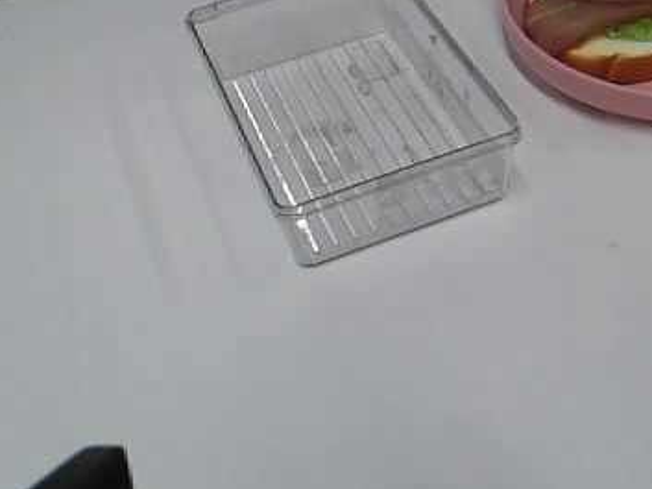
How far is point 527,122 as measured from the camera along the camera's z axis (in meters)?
0.532

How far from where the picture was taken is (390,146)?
531 mm

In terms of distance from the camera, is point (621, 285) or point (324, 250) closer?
point (621, 285)

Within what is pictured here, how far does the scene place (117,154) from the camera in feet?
1.825

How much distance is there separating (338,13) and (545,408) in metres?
0.303

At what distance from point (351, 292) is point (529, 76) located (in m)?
0.197

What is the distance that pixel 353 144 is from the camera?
536 millimetres

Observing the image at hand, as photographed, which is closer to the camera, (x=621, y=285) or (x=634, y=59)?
(x=621, y=285)

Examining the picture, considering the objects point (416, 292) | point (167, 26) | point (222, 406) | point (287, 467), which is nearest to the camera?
point (287, 467)

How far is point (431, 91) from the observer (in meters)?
0.557

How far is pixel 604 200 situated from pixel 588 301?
7.2 cm

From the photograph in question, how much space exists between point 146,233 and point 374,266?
0.423 ft

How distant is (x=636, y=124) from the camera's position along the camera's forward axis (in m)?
0.519

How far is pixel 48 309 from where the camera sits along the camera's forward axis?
0.480 meters

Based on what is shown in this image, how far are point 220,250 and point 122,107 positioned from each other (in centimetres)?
14.5

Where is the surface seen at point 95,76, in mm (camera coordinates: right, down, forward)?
(-149, -109, 609)

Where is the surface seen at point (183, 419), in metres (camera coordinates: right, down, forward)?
(-0.065, 0.081, 0.424)

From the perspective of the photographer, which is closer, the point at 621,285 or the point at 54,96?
the point at 621,285

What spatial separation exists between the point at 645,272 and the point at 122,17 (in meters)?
0.401

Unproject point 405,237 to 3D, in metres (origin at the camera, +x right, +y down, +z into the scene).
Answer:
(0.042, -0.004, 0.483)

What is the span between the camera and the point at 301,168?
0.528m

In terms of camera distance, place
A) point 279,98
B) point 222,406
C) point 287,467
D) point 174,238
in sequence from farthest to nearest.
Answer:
point 279,98 > point 174,238 > point 222,406 > point 287,467

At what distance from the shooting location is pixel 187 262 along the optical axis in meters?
0.490
